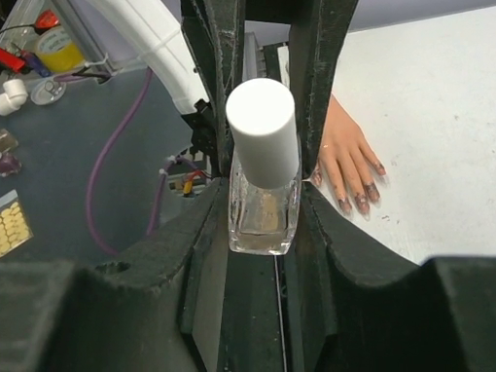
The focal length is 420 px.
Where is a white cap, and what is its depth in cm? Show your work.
Position in the image: (260, 106)
Edges: (234, 136), (296, 130)
Size in pixels = √((296 - 234)² + (136 - 130)²) = 62 px
Physical size ≈ 1.4 cm
Distance = focal length × physical size / size in pixels = 420 × 1.4 / 62 = 9.5 cm
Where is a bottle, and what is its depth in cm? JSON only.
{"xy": [265, 171], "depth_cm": 10.5}
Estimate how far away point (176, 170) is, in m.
0.632
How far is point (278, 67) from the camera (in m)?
0.739
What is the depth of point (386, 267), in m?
0.074
